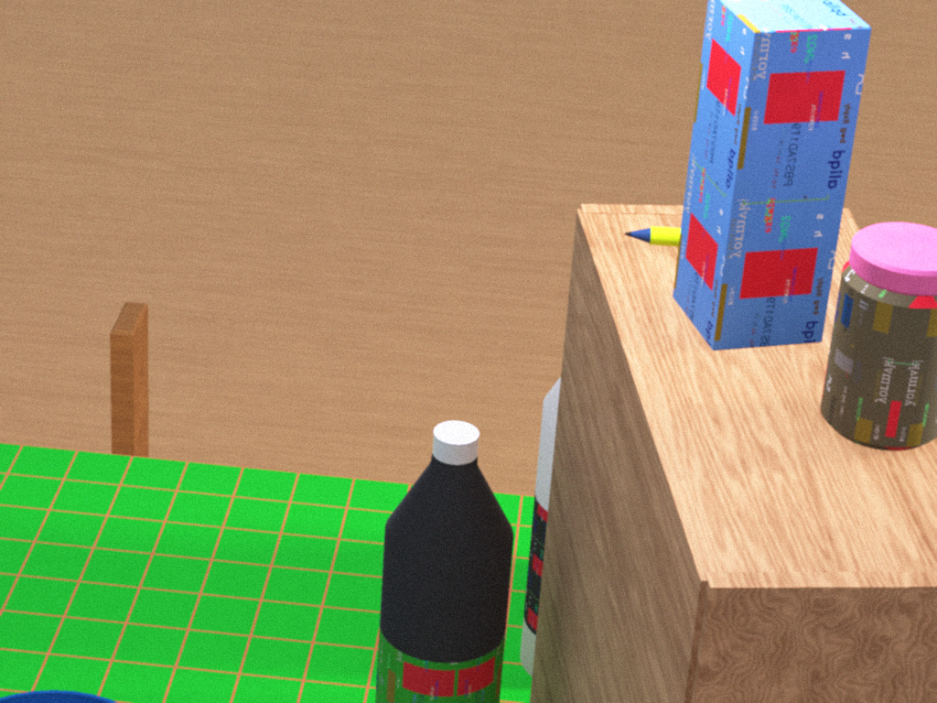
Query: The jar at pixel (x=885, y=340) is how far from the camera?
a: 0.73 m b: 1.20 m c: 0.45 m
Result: b
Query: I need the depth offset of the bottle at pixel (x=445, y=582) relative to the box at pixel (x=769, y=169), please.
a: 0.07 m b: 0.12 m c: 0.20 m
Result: c
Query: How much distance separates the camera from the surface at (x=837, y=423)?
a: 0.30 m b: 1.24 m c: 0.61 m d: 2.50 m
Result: b
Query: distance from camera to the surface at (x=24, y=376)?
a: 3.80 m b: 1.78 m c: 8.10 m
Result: a
